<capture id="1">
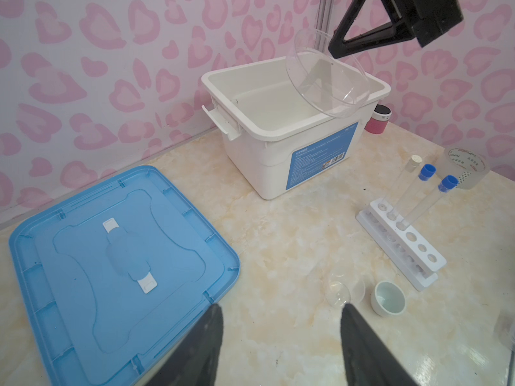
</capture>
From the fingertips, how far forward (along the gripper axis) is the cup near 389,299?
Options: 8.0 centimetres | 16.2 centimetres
16.2 centimetres

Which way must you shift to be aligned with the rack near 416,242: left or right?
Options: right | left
right

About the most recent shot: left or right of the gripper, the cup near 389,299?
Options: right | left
right

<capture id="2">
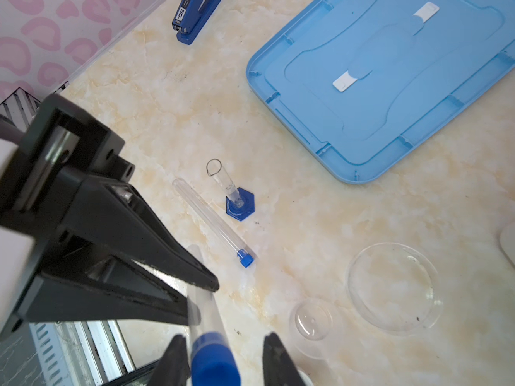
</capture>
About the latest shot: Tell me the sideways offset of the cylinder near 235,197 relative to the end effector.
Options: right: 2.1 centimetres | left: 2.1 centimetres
right: 2.1 centimetres

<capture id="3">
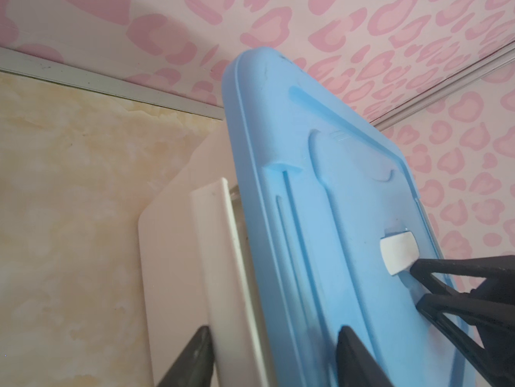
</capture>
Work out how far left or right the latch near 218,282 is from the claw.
left: 1.8 centimetres

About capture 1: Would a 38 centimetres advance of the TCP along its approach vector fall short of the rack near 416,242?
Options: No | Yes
No

